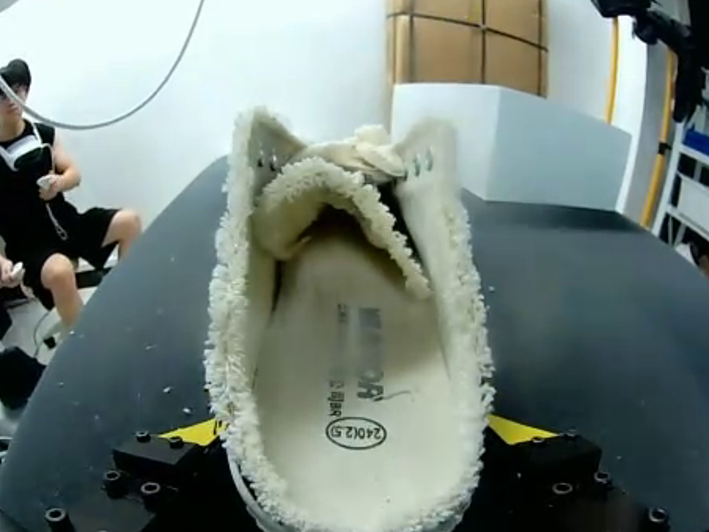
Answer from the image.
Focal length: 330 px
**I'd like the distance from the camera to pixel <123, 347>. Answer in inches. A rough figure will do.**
Around 6 in

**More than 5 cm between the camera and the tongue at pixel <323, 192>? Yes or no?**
Yes

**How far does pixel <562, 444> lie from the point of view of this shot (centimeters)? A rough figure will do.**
Around 6 cm

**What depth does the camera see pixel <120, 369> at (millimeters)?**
Around 131 mm

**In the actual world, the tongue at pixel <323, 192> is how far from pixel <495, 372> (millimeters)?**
Around 111 mm

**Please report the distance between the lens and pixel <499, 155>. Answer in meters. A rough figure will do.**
Around 0.35 m

